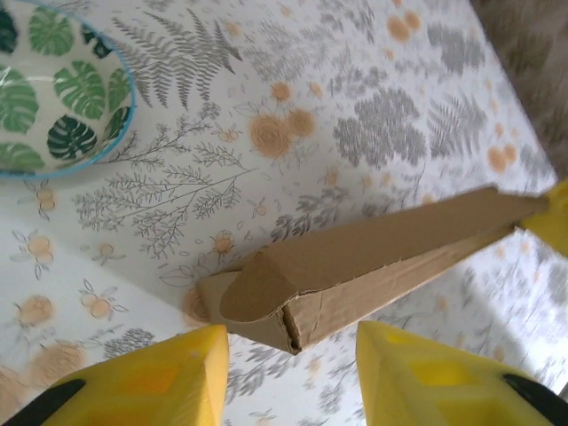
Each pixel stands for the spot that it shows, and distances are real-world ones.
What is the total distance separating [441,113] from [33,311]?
50.3 centimetres

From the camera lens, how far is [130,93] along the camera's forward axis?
239 mm

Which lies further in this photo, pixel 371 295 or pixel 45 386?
pixel 45 386

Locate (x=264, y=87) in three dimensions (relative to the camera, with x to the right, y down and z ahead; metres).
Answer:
(-0.024, -0.131, 0.358)

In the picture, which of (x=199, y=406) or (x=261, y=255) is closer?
(x=199, y=406)

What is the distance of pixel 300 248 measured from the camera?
6.37 inches

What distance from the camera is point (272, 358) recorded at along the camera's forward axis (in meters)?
0.294

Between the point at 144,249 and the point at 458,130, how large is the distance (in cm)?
43.9

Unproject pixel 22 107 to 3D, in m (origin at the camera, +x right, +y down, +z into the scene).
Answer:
(-0.191, -0.076, 0.247)

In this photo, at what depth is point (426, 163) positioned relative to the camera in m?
0.440

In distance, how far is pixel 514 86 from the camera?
24.55 inches

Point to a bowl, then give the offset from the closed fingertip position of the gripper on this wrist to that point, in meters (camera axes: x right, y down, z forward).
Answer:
[53, 98], offset (-0.178, -0.121, 0.164)

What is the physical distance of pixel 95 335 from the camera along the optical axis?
0.798ft

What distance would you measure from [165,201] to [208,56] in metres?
0.154

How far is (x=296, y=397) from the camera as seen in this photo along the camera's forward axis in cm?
29.5

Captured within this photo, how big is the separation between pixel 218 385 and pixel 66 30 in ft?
0.875

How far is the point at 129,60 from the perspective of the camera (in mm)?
302

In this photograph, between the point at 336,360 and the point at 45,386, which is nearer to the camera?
the point at 45,386
